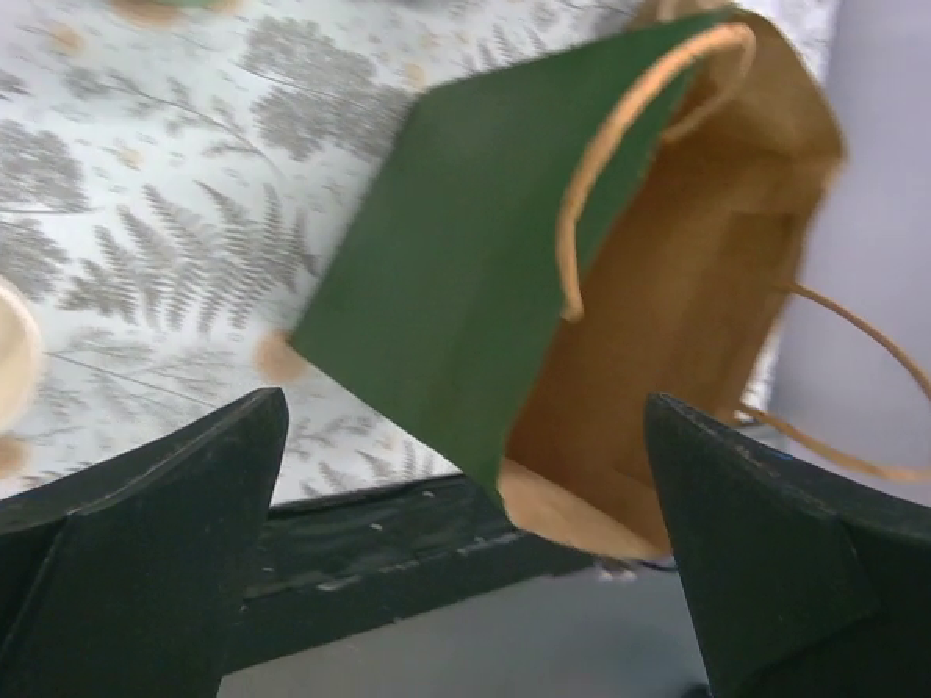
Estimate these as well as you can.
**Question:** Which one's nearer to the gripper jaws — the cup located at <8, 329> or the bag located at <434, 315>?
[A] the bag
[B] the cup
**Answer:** [A] the bag

